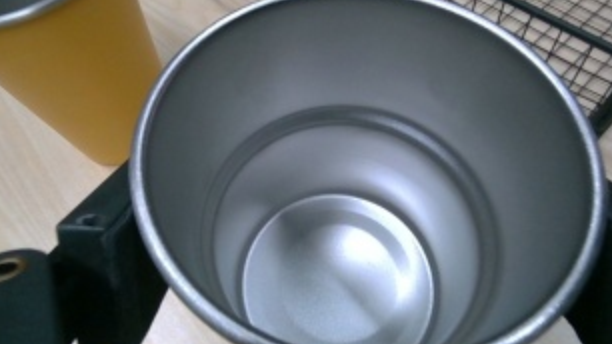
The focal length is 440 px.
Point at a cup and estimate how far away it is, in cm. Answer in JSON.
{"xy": [363, 185], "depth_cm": 12.5}
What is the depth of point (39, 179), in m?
0.24
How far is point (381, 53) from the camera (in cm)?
9.7
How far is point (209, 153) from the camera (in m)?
0.09
